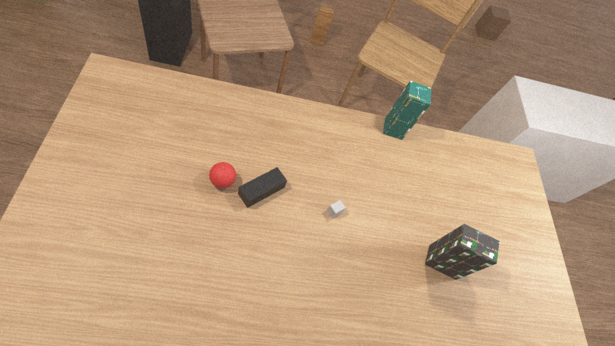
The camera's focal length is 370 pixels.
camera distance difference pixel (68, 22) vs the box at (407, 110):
114.6 centimetres.
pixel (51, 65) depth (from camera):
205.7 centimetres.
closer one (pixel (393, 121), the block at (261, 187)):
The block at (261, 187).
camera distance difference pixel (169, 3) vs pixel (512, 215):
72.3 centimetres.
